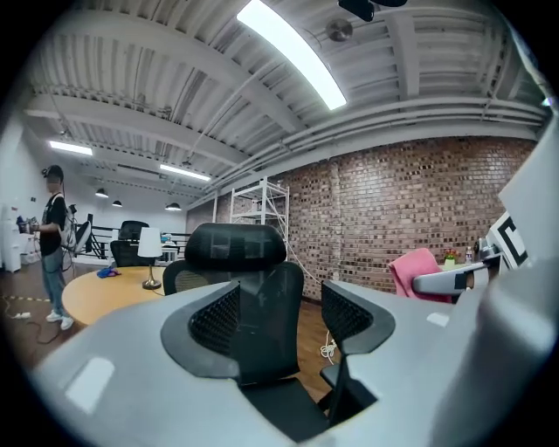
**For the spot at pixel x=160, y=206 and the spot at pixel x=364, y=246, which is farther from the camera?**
the spot at pixel x=160, y=206

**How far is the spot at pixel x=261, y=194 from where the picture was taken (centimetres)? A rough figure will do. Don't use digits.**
two hundred forty-one centimetres

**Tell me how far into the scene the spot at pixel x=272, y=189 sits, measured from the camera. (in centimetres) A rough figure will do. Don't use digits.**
two hundred nine centimetres

